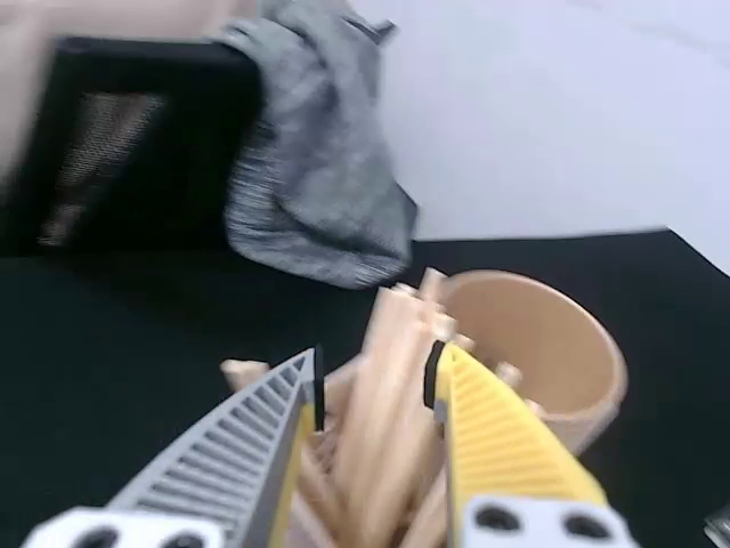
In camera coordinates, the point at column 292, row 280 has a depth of 468 mm.
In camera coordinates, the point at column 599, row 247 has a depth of 628 mm.
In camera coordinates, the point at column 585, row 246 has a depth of 624 mm.
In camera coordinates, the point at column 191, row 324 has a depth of 406 mm.
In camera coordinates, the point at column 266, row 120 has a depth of 446 mm.
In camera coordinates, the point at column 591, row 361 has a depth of 224 mm.
